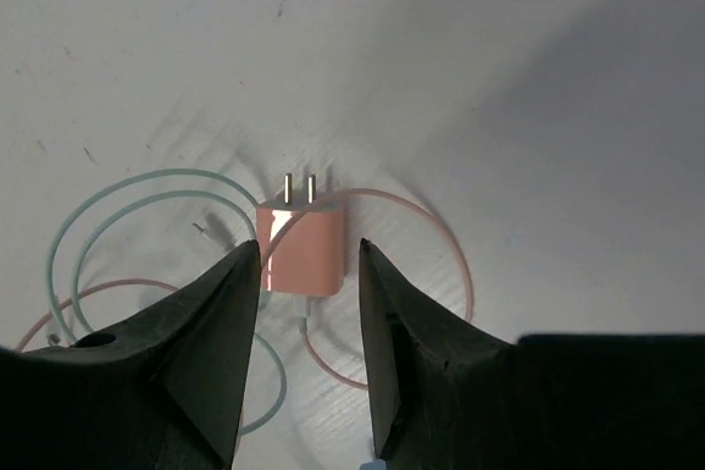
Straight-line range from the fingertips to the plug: 86 mm.
